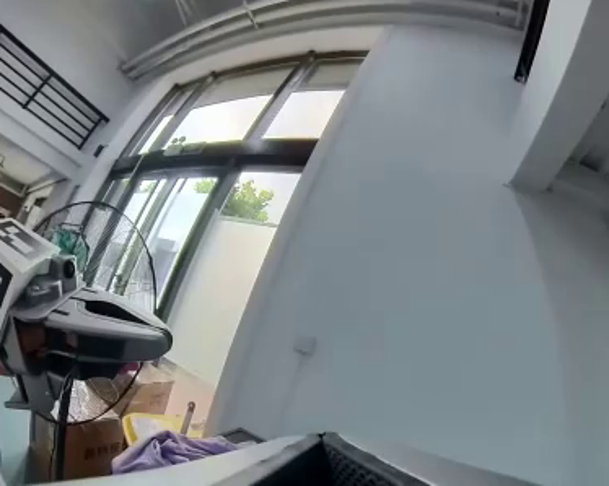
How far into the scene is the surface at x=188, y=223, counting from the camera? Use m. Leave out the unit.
2.10

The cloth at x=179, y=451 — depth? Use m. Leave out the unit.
0.40

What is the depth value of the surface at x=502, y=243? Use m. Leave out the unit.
0.95

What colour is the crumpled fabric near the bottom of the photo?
The crumpled fabric is purple.

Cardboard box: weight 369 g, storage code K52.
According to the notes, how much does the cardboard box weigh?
The cardboard box weighs 369 g.

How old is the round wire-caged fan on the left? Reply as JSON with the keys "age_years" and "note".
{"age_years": null, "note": "The fan's age can't be told from the photo."}

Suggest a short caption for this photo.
Tilted view of a room with tall windows

